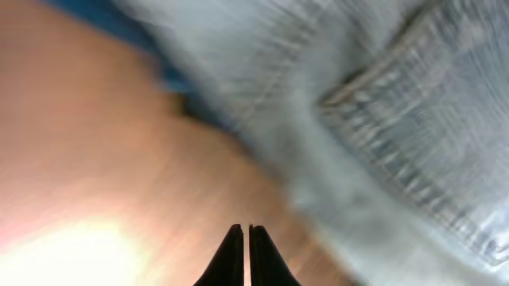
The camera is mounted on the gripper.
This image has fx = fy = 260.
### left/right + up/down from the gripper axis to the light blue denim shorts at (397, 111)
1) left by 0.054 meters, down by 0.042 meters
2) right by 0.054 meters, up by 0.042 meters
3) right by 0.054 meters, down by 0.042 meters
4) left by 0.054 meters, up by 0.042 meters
2) right by 0.054 meters, up by 0.042 meters

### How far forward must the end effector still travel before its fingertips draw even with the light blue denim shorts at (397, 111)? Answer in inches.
0.8 inches.

